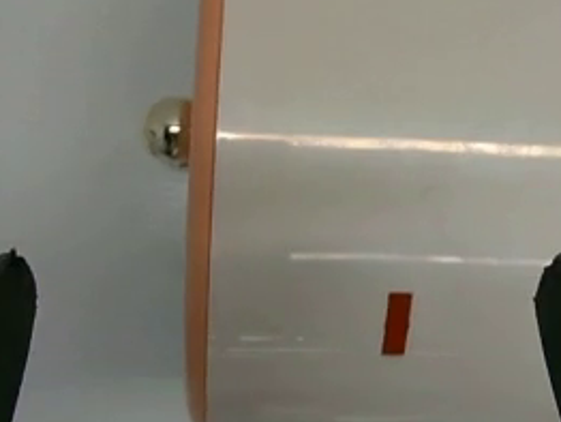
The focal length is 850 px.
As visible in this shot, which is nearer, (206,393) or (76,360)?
(206,393)

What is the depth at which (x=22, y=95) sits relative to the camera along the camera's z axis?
0.49 m

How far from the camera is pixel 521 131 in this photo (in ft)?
0.79

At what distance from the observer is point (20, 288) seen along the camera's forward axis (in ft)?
0.47

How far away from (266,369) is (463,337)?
60 millimetres

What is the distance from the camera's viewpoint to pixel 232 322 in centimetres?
24.9

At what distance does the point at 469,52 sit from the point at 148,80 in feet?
0.93

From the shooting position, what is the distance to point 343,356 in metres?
0.26

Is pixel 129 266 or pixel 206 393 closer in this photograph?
pixel 206 393

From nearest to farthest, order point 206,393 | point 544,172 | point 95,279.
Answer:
point 544,172 → point 206,393 → point 95,279

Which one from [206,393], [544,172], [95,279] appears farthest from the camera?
[95,279]

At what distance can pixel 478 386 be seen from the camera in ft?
0.87

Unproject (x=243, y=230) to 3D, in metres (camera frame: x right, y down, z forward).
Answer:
(-0.011, 0.005, 0.240)

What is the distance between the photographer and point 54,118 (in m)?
0.49

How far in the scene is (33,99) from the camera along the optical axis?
0.49 metres

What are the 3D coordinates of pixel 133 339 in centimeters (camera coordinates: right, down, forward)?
(-8.4, 7.3, 49.0)

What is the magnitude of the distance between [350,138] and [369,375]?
0.247 feet

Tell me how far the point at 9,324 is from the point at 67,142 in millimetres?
364

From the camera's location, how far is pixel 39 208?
0.49 meters

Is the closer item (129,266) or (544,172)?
(544,172)

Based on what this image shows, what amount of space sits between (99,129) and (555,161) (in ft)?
1.02

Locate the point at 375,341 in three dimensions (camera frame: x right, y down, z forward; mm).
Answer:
(28, 39, 254)
